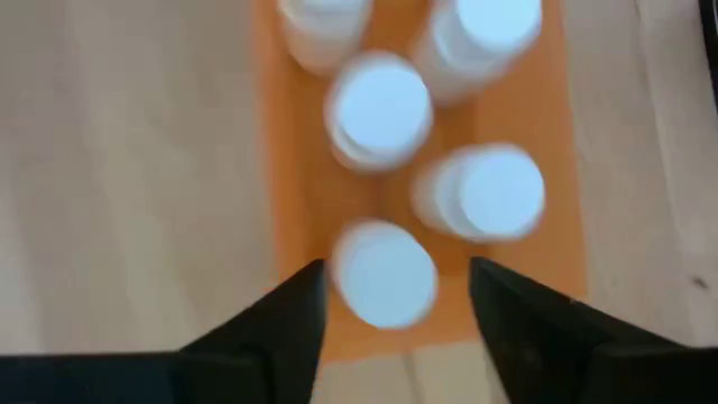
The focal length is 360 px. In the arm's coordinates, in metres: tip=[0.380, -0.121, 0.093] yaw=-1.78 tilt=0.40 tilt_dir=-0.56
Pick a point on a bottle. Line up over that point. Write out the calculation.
Bottle: pixel (377, 107)
Spot straight below the gripper: (383, 261)
Gap right in the picture ≈ -0.002 m
Gap up in the picture ≈ 0.055 m
Picture right, in the arm's axes = (cos(yaw), sin(yaw)) = (cos(-1.78), sin(-1.78)) = (-0.208, -0.978)
Picture up, in the arm's axes = (-sin(yaw), cos(yaw)) = (0.978, -0.208)
Move = gap right × picture right + gap up × picture up = -0.002 × (-0.208, -0.978) + 0.055 × (0.978, -0.208) = (0.054, -0.009) m
Goal = tip + move = (0.380, -0.121) + (0.054, -0.009) = (0.434, -0.130) m
Distance to move = √(0.054² + (-0.009)²) = 0.055 m
Lined up already (within 0.02 m)? 0.055 ≥ 0.02, so no
